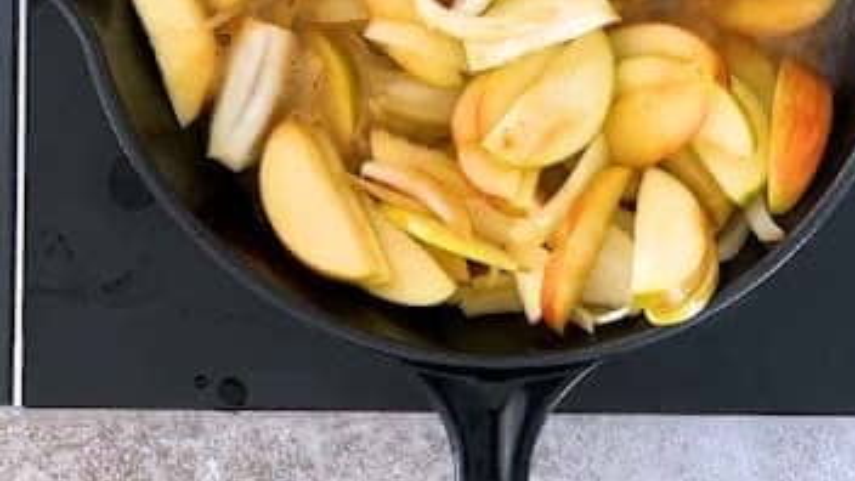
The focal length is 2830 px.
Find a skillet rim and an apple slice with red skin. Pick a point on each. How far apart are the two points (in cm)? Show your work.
Skillet rim: pixel (100, 59), depth: about 84.1 cm
Apple slice with red skin: pixel (579, 244), depth: about 87.5 cm
Gap across the image: about 15.4 cm
Depth gap = 87.5 - 84.1 = 3.4 cm
Straight-line distance = sqrt(gap across the image^2 + depth gap^2) = sqrt(15.4^2 + 3.4^2) = 15.8 cm
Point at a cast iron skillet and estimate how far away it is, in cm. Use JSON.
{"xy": [214, 202], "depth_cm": 89.5}
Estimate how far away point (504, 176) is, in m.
0.87
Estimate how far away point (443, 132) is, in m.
0.90
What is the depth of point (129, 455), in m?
1.00
